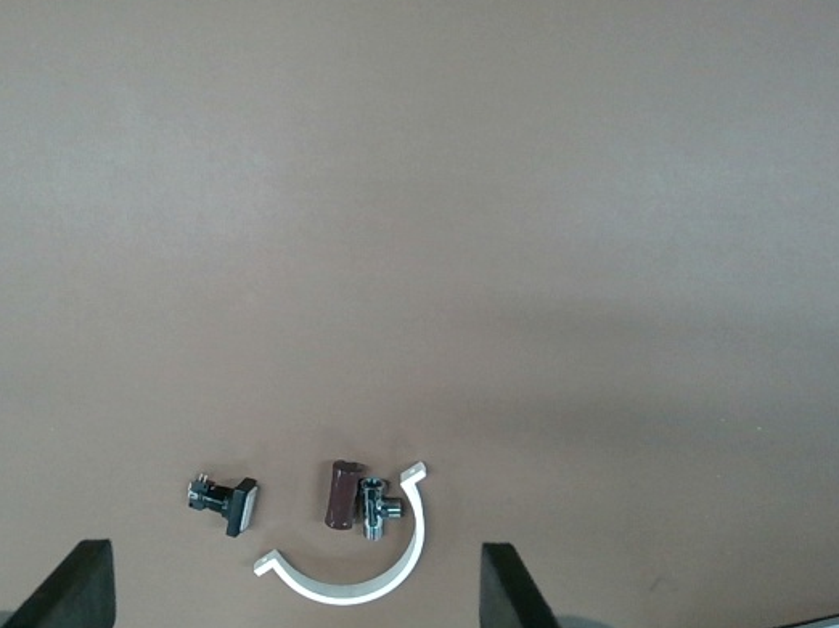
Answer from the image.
In gripper-forward terms, how far away is the brown cylinder from the tips, in mm?
=> 425 millimeters
Where does the brown cylinder sit laterally compared with the fingertips, in mm?
=> 21 millimeters to the right
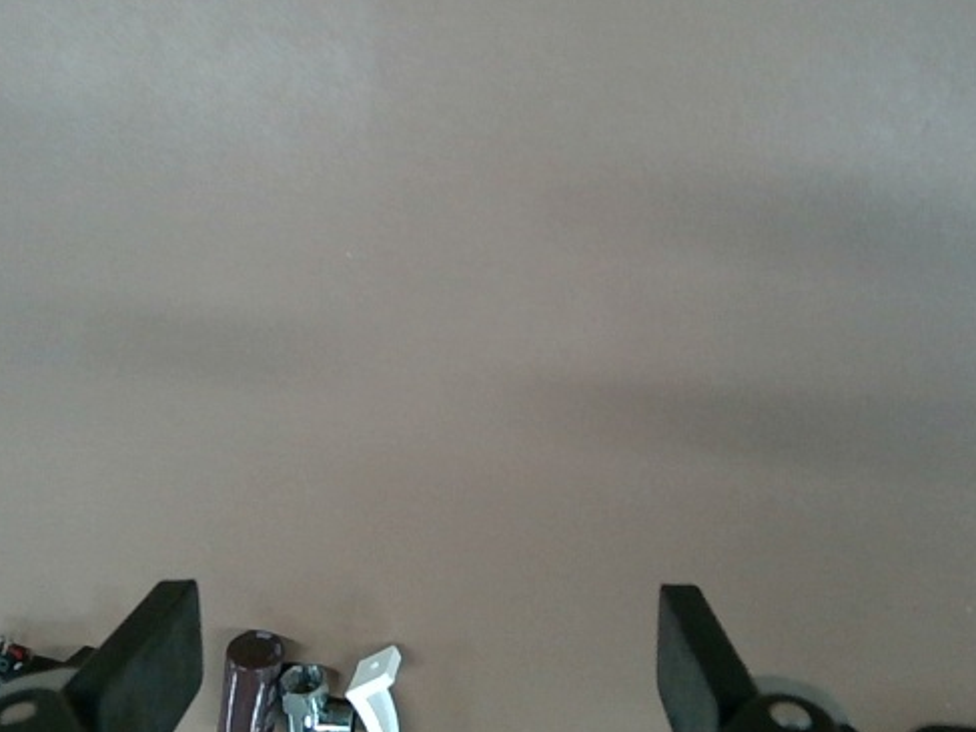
In gripper-forward terms, how far away is the brown cylinder from the tips, in mm?
=> 227 millimeters
Where does the brown cylinder sit laterally compared with the fingertips, in mm?
=> 105 millimeters to the left
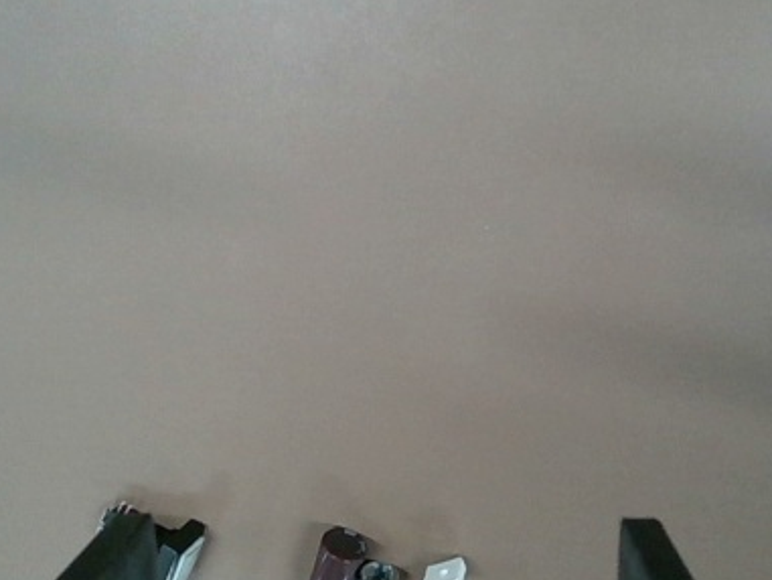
In gripper-forward terms, how far away is the brown cylinder from the tips, in mm?
=> 299 millimeters
Where does the brown cylinder sit laterally compared with the fingertips, in mm?
=> 47 millimeters to the left
